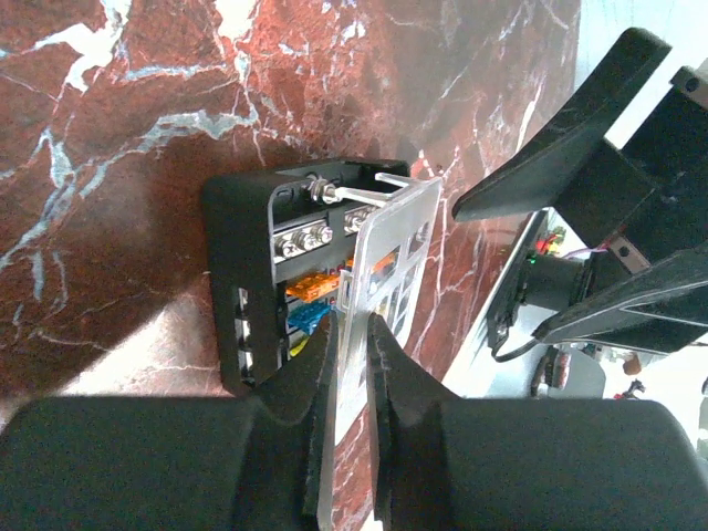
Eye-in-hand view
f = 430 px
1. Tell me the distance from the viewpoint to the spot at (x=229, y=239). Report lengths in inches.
5.4 in
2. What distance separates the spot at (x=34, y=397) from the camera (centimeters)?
11.3 cm
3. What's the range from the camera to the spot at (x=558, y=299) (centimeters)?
47.2 cm
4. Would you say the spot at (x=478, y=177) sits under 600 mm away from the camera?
yep
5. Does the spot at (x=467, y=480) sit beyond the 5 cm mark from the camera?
nope
